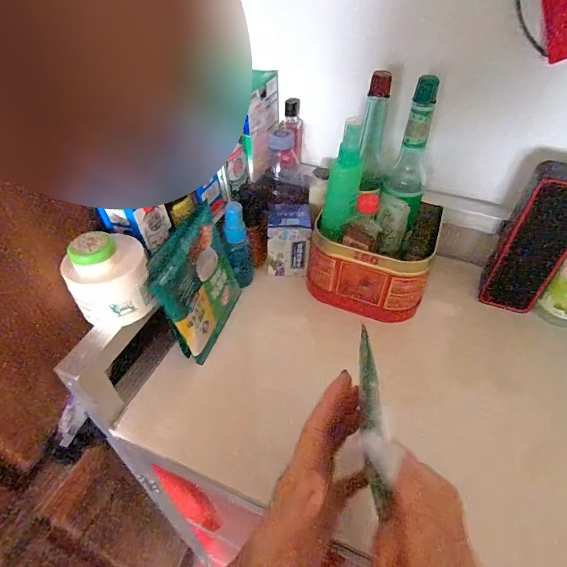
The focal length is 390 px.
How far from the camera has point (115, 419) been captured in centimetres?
39.3

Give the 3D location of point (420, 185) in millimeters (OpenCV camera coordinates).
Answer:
(160, -115, 461)

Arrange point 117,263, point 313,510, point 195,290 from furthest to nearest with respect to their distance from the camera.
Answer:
point 195,290, point 117,263, point 313,510

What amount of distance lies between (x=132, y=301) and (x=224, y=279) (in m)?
0.135

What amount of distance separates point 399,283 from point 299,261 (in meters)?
0.133

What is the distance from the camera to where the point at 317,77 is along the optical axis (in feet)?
2.053

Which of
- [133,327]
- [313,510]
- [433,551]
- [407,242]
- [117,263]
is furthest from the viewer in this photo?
[407,242]

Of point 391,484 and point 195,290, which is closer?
point 391,484

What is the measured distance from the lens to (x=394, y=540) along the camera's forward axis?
0.233 metres

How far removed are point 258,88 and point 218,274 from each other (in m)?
0.231

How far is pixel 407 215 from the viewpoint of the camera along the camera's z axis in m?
0.477

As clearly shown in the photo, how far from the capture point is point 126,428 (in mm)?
498

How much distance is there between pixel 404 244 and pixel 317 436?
13.17 inches

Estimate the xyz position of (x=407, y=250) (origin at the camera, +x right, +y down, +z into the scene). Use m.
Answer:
(0.166, -0.044, 0.531)

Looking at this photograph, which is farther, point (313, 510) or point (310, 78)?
point (310, 78)

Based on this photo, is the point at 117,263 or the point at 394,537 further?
the point at 117,263

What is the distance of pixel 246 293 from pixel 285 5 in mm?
421

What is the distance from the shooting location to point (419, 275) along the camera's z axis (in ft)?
1.455

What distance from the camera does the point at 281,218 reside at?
19.07 inches

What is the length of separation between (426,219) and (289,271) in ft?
0.625

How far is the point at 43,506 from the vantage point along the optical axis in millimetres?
389

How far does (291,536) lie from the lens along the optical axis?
24.3 cm

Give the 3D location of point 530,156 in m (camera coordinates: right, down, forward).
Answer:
(0.293, -0.150, 0.466)
